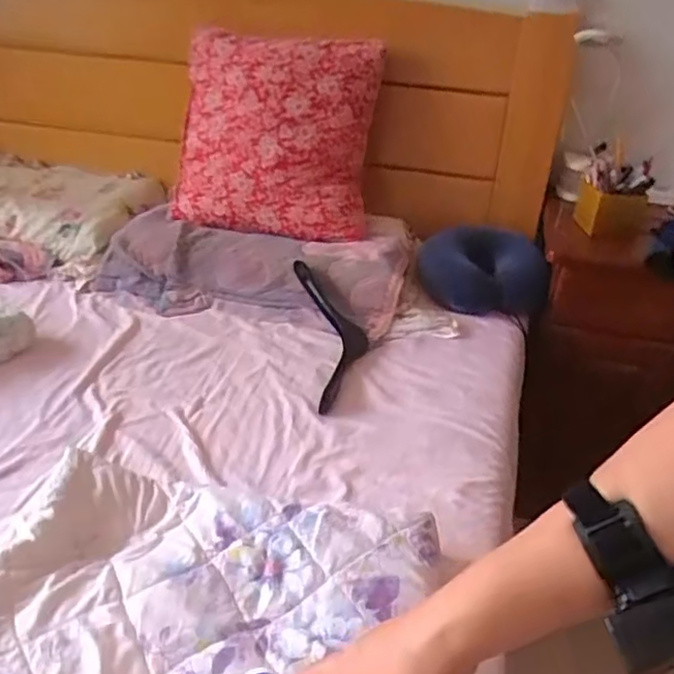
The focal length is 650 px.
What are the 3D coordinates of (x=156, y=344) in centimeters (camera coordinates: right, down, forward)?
(-36.1, 1.6, 129.7)

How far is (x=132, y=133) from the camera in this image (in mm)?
1999

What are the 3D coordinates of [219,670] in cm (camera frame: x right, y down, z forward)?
(-11.5, 32.5, 63.3)

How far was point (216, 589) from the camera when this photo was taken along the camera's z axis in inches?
28.21

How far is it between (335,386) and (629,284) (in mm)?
604

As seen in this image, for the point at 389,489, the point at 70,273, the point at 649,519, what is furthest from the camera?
the point at 70,273

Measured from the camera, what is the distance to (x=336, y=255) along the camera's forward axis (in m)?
1.41

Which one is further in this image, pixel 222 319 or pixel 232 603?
pixel 222 319

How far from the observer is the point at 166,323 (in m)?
1.36

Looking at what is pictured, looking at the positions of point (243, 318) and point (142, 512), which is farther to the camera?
point (243, 318)

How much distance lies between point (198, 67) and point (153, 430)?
3.352ft

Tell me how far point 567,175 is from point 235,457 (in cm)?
108.8

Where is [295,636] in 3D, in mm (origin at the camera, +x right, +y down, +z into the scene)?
(-43, 310, 671)

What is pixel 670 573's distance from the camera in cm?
36.2

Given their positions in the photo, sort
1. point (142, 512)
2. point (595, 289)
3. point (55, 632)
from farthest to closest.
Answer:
point (595, 289), point (142, 512), point (55, 632)

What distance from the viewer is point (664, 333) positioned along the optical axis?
126.6 centimetres

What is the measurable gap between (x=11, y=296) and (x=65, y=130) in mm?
851

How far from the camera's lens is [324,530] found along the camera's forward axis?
76.6 centimetres

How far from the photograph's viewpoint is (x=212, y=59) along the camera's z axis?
1.62 m

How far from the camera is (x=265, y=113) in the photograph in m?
1.51

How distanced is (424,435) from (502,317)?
411mm

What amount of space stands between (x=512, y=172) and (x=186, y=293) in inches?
31.18

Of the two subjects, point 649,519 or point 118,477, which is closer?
point 649,519
